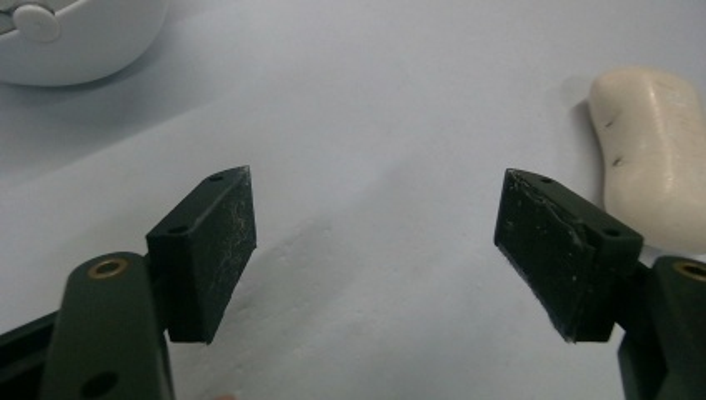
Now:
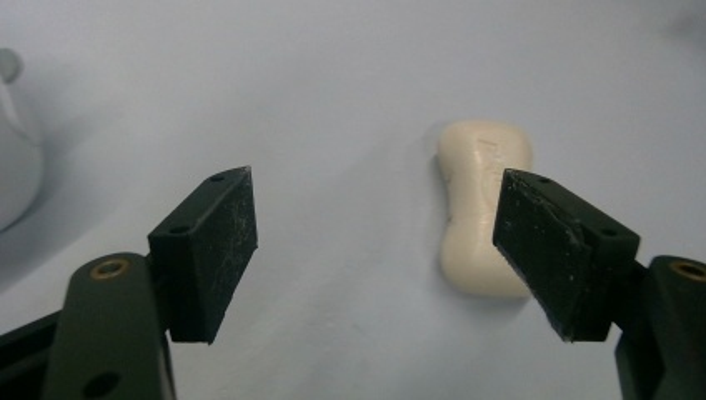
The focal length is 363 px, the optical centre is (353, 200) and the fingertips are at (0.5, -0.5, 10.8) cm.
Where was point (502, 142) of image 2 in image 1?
[678, 87]
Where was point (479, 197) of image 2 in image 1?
[662, 136]
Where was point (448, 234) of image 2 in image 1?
[620, 173]
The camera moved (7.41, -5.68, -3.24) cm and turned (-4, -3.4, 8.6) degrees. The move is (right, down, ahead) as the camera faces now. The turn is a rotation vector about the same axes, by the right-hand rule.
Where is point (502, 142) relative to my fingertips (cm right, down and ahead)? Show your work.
Match in image 1: (678, 87)
Lens distortion: small
Corrected for the turn = (678, 87) rotated by (4, 3.4, -8.6) degrees = (705, -3)
Shift in x = 705 − 502 = 203 px
Pixels from centre = 705 − 353 = 352 px
Depth = (focal length × move right − pixels from centre × move ahead) / shift = (363 × 7.41 − 352 × (-3.24)) / 203 = (2689.83 − (-1140.48)) / 203 = 3830.31 / 203 = 18.9 cm
Right of the camera = (x − centre x) × depth / focal length = (502 − 353) × 18.9 / 363 = 7.8 cm
Down from the camera = (y − centre y) × depth / focal length = (142 − 200) × 18.9 / 363 = -3.0 cm
From the fingertips = (right, down, depth) − fingertips = (7.8, -3.0, 18.9) − (0.5, -0.5, 10.8) = (7.3, -2.5, 8.1) cm
Would the fingertips close on that exact spot? no
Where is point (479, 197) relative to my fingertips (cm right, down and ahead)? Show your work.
Match in image 1: (662, 136)
Lens distortion: small
Corrected for the turn = (662, 136) rotated by (4, 3.4, -8.6) degrees = (692, 54)
Shift in x = 692 − 479 = 213 px
Pixels from centre = 692 − 353 = 339 px
Depth = (focal length × move right − pixels from centre × move ahead) / shift = (363 × 7.41 − 339 × (-3.24)) / 213 = (2689.83 − (-1098.36)) / 213 = 3788.19 / 213 = 17.8 cm
Right of the camera = (x − centre x) × depth / focal length = (479 − 353) × 17.8 / 363 = 6.2 cm
Down from the camera = (y − centre y) × depth / focal length = (197 − 200) × 17.8 / 363 = -0.1 cm
From the fingertips = (right, down, depth) − fingertips = (6.2, -0.1, 17.8) − (0.5, -0.5, 10.8) = (5.7, 0.4, 7.0) cm
Would the fingertips close on that exact spot? no
